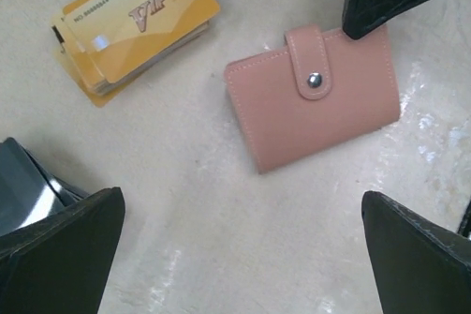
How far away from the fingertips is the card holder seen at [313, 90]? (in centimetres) 12.1cm
